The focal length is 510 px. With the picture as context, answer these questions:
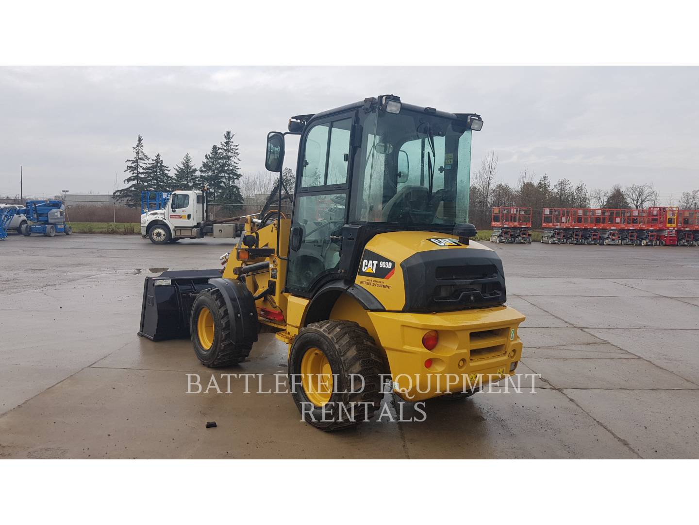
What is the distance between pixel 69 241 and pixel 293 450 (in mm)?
26164

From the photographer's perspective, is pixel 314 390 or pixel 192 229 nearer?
pixel 314 390

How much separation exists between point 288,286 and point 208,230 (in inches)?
852

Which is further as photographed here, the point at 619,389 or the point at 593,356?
the point at 593,356

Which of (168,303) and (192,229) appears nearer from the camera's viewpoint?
(168,303)

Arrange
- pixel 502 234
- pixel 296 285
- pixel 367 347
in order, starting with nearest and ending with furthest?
pixel 367 347 → pixel 296 285 → pixel 502 234

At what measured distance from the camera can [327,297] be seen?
4730 millimetres

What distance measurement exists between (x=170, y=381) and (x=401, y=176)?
3284mm

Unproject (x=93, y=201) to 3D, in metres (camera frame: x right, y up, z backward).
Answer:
(-24.56, 5.84, -48.72)

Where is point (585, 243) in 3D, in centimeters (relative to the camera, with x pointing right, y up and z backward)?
(1726, 140, -3719)

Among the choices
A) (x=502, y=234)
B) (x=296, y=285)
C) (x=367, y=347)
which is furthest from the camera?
(x=502, y=234)

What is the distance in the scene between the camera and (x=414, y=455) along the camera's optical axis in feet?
13.2

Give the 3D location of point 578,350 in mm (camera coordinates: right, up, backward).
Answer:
(3431, -1311, -7598)

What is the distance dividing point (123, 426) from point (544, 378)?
4696 mm

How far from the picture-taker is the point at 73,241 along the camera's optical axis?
26.3m

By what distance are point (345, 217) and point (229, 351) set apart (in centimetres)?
227

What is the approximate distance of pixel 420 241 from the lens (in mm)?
4234

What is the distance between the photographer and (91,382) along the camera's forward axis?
5.34 meters

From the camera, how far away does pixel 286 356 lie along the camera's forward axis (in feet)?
22.0

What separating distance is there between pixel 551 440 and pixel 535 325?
16.5 ft

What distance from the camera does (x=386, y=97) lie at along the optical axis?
418 cm

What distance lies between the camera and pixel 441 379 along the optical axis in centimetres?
382

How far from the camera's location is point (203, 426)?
436 cm
